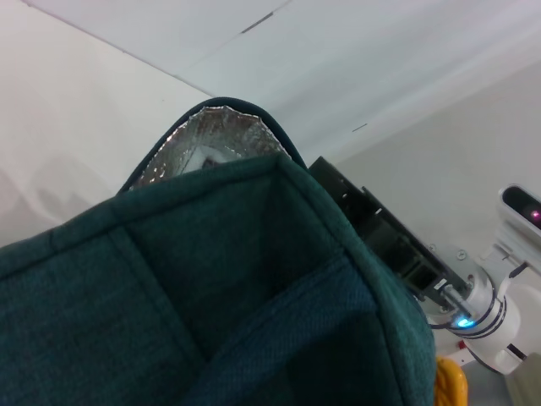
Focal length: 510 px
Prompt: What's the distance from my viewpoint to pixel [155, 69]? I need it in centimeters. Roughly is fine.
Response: Around 61 centimeters

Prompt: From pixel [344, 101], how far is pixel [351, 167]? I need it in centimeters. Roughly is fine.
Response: Around 64 centimeters

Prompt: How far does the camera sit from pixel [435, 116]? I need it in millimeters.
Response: Around 1590 millimeters

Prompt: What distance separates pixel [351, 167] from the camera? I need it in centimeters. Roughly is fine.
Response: Around 165 centimeters

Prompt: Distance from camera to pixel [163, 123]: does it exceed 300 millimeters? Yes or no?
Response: Yes

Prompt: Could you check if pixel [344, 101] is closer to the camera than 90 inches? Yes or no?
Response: Yes

